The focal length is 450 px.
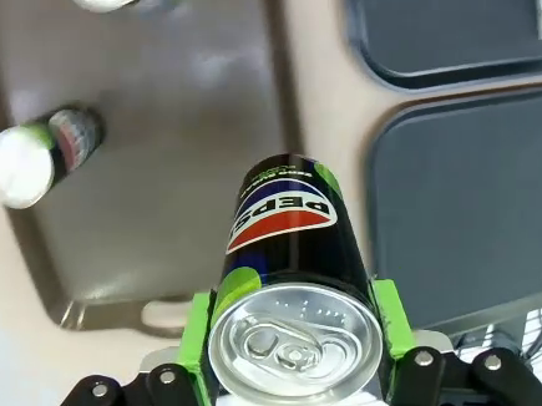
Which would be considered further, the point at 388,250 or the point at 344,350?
the point at 388,250

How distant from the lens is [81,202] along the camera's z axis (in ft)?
1.322

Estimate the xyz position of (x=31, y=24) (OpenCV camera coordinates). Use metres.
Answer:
(-0.211, -0.156, 0.338)

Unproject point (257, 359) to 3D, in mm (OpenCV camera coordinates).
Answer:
(-4, 49, 135)

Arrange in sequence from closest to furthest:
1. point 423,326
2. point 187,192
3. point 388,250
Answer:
1. point 187,192
2. point 388,250
3. point 423,326

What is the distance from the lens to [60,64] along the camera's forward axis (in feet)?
1.161

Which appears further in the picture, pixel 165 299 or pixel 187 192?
pixel 165 299

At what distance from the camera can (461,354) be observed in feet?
2.245

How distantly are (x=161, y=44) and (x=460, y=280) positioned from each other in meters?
0.384

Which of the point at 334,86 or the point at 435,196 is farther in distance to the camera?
the point at 435,196

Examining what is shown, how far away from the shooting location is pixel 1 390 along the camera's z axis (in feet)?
1.657

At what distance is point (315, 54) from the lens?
36.9cm

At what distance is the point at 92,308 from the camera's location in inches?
17.46

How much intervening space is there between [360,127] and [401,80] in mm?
57

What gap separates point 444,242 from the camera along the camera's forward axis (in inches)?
17.39

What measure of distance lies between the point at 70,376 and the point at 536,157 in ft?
1.932

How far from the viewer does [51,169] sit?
27.1 cm

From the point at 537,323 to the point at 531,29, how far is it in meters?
0.548

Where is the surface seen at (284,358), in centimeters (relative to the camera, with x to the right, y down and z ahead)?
(0.4, 4.8, 13.5)

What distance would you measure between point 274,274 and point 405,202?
1.027ft

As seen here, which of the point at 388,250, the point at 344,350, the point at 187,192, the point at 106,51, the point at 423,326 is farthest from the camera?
the point at 423,326

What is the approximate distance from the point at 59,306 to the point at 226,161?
0.778ft

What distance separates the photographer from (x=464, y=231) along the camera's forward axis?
1.439 feet
